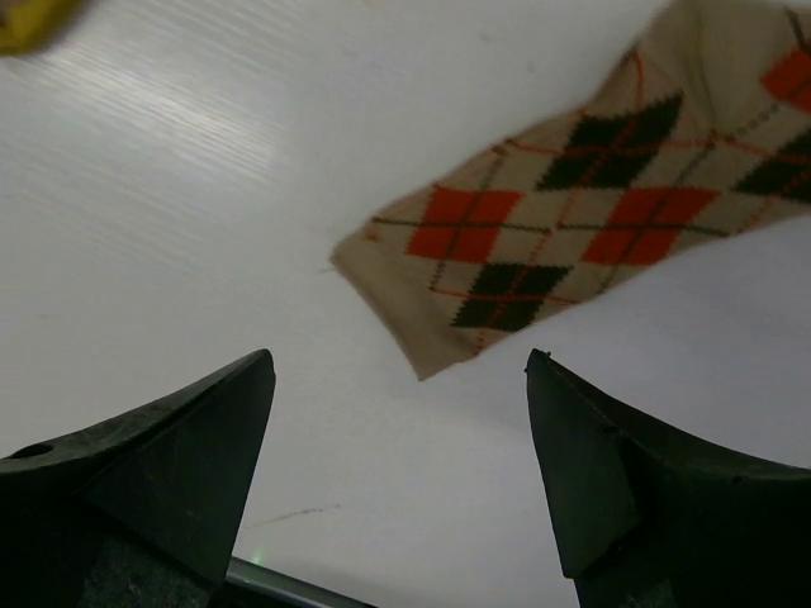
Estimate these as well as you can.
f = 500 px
[request] The orange-brown-cream argyle knit sock sideways from the fingers: how far? Round it.
[reply] 4 in right
[request] How far forward, along the gripper's axis, is the orange-brown-cream argyle knit sock from the tips of the jaws? Round it.
[reply] 3 in
